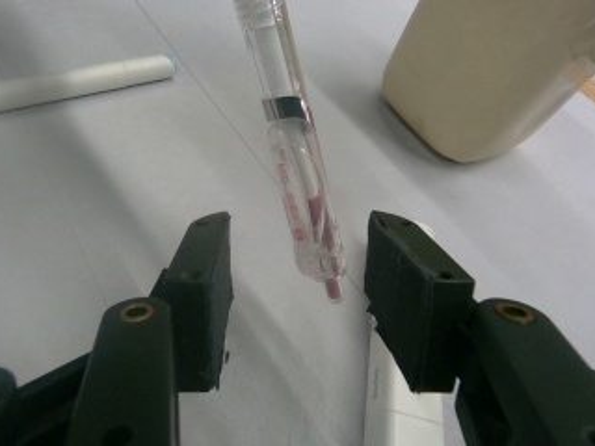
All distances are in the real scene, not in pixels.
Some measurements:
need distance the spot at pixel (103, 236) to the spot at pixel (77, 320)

3.5 cm

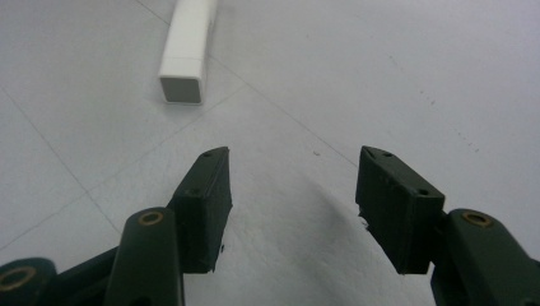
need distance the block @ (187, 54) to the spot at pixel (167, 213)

9.2 cm

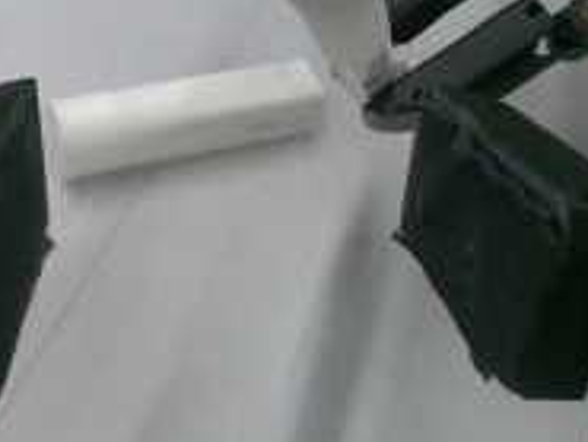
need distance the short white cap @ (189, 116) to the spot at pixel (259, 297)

5.9 cm

